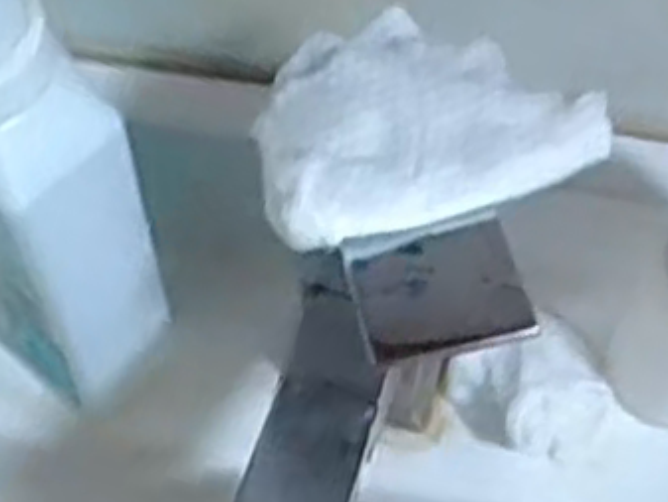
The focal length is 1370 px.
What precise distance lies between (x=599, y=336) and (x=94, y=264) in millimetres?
194

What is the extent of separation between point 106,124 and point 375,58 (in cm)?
7.4

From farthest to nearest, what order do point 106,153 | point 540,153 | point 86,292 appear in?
point 86,292, point 106,153, point 540,153

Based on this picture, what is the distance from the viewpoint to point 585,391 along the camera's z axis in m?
0.49

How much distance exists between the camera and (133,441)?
19.74 inches

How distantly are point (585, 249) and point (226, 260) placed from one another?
13.1cm

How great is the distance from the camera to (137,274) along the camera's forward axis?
1.413 feet

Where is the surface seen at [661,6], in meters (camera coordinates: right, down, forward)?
(0.103, -0.077, 0.431)

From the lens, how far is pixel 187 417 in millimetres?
500

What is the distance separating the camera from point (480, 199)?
1.101ft

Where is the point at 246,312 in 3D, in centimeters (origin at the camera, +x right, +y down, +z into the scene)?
(-3.1, 2.2, 49.3)

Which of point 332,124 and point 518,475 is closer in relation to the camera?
point 332,124

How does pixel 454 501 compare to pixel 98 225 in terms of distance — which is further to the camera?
pixel 454 501

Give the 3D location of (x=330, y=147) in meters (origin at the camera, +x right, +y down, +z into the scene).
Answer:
(-0.001, -0.025, 0.339)

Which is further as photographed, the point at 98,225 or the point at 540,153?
the point at 98,225

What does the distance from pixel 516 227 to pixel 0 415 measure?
198 mm

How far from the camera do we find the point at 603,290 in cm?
49.9

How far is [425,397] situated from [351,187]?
18.0 centimetres

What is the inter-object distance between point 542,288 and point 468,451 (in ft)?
0.22

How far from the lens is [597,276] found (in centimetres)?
49.8

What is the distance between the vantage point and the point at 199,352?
498 millimetres

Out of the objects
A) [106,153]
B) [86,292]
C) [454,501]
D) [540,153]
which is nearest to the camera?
[540,153]

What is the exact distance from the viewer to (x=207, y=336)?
1.630ft
